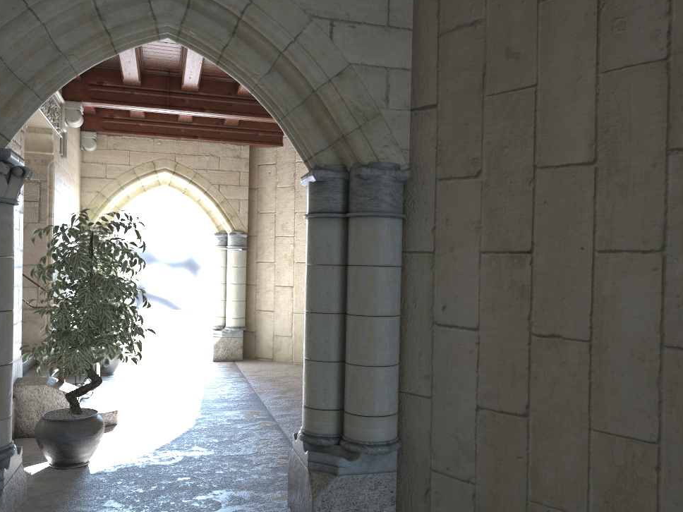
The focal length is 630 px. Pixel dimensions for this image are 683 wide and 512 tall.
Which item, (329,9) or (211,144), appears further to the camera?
(211,144)

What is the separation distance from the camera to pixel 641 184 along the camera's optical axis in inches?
89.2

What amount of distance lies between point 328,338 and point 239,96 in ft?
15.1

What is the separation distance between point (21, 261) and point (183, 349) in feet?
16.6

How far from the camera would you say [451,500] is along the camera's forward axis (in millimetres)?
2790

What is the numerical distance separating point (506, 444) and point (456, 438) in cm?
25

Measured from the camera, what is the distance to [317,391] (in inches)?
117

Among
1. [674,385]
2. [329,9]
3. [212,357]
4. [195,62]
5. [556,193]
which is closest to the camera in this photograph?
[674,385]

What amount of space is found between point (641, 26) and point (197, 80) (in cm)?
493

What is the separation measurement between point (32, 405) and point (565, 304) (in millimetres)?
3826

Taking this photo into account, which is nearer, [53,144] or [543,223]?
[543,223]

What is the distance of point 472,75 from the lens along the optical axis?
2803 mm

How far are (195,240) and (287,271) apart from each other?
2.42 meters

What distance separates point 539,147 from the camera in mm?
2557

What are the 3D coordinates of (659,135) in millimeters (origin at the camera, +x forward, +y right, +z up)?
(2229, 1122, 424)

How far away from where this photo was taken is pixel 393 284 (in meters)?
2.90

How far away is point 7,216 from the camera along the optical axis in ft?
8.74

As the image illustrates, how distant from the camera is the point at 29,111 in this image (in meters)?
2.72

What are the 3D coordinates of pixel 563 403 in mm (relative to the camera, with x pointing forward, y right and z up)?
(2436, 872, -581)

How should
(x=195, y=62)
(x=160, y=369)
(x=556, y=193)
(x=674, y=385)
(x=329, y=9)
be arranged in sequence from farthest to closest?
(x=160, y=369) → (x=195, y=62) → (x=329, y=9) → (x=556, y=193) → (x=674, y=385)

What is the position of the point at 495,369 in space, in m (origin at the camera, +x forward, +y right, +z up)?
(2.66, 0.66, -0.48)

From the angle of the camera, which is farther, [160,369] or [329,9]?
[160,369]

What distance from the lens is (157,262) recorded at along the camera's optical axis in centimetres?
1000
